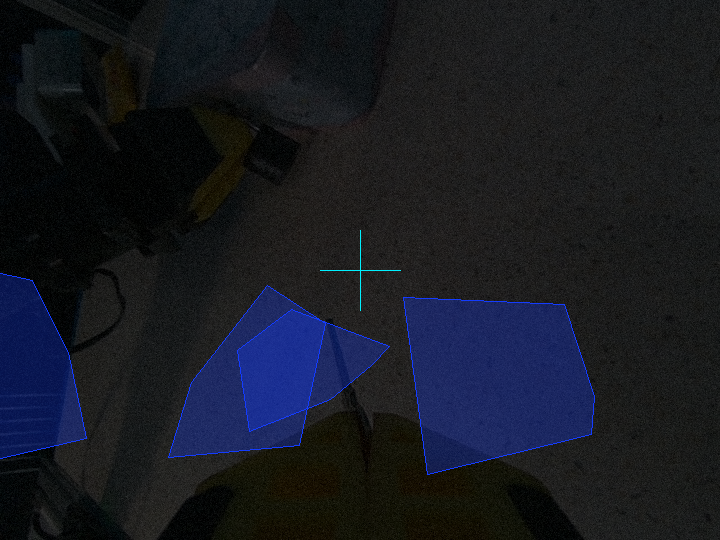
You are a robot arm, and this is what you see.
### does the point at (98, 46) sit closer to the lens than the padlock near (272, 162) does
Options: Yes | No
No

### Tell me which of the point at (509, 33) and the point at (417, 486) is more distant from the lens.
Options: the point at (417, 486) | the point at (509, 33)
the point at (509, 33)

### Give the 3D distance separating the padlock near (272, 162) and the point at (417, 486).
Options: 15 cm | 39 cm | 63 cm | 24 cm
24 cm

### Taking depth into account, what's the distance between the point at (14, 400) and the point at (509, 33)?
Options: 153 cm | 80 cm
80 cm

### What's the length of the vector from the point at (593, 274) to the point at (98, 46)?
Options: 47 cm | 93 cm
93 cm

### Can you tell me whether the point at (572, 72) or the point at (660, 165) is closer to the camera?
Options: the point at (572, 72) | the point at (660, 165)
the point at (660, 165)

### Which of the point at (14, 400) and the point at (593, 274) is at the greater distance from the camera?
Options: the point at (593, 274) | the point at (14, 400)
the point at (14, 400)

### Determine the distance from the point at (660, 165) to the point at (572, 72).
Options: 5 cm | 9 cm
5 cm

